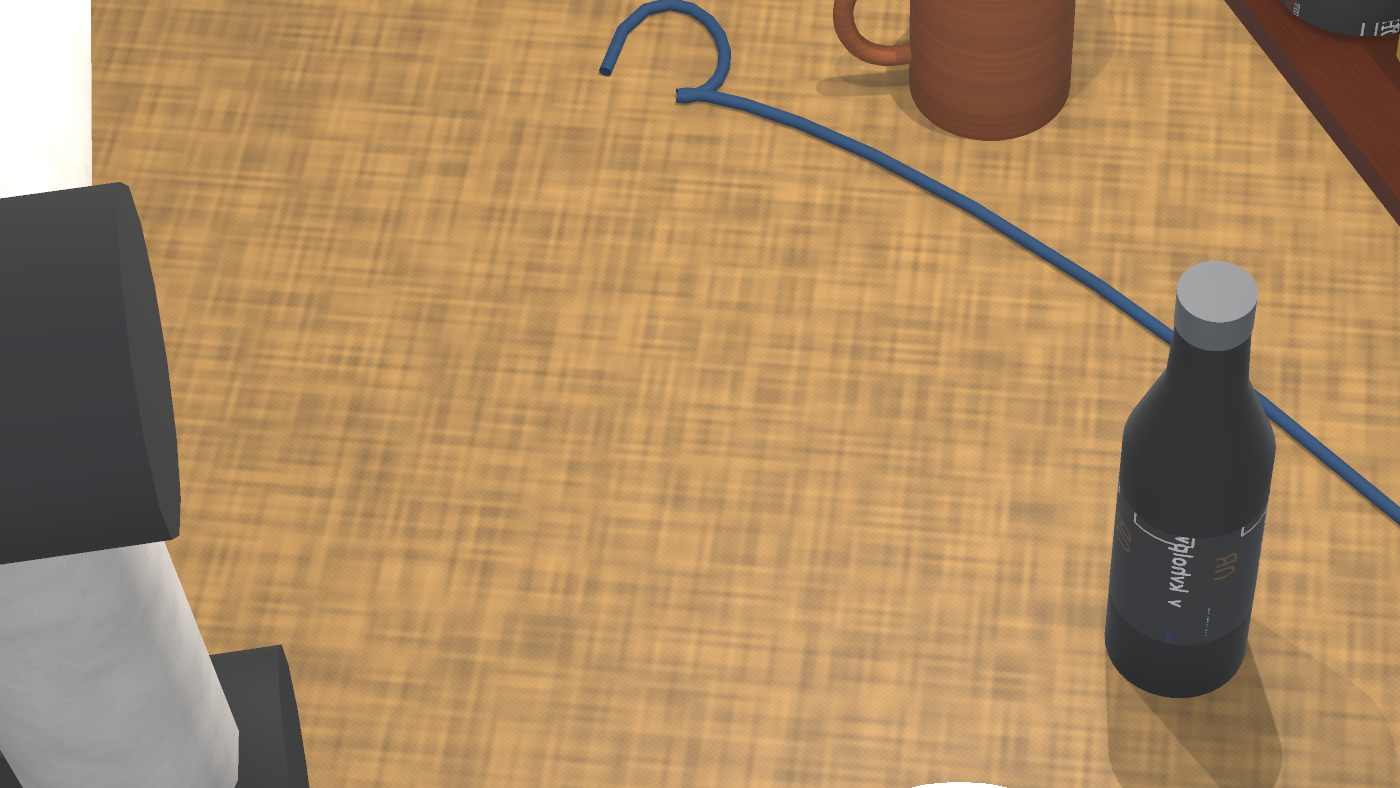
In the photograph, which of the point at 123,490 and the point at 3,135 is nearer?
the point at 123,490

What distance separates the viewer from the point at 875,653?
1460mm

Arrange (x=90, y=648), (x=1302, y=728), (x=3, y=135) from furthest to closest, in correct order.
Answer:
(x=1302, y=728)
(x=90, y=648)
(x=3, y=135)

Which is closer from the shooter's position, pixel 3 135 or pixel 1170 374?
pixel 3 135

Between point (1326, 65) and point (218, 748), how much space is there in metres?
0.699

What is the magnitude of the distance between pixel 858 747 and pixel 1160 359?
248 mm

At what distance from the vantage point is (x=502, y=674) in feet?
4.794

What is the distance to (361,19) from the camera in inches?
67.16

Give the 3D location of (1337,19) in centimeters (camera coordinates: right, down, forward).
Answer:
(30.5, -17.9, 163.7)

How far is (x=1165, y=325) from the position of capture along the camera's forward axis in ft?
5.108

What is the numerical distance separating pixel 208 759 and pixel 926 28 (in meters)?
0.575

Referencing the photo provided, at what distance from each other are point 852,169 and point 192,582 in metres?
0.375

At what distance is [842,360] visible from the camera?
61.39 inches

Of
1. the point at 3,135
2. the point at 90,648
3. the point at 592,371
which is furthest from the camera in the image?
the point at 592,371

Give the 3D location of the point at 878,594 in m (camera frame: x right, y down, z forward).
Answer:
(0.077, 0.087, 1.479)

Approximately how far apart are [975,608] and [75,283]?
25.33 inches

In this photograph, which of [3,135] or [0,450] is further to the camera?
[3,135]

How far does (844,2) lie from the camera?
1.607 metres

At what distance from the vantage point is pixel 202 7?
171.6cm

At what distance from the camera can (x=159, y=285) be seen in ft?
5.262

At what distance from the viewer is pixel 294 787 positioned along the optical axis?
4.150ft

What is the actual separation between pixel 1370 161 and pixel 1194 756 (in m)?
0.332

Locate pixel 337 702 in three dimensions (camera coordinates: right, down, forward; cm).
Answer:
(-15.4, 13.1, 145.6)
